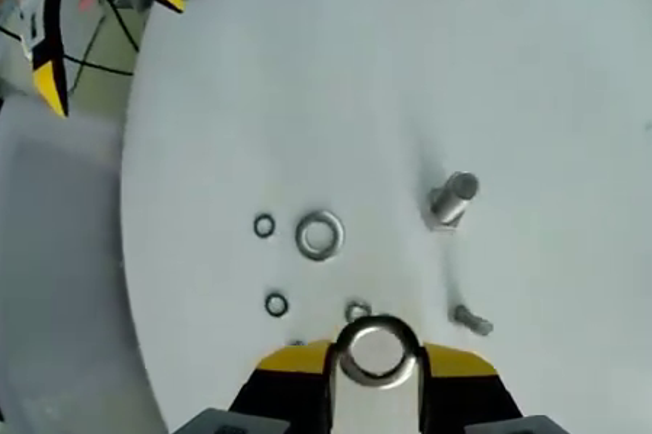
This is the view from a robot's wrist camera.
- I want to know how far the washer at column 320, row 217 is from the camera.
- About 22.9 centimeters
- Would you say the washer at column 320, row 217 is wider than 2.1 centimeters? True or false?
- True
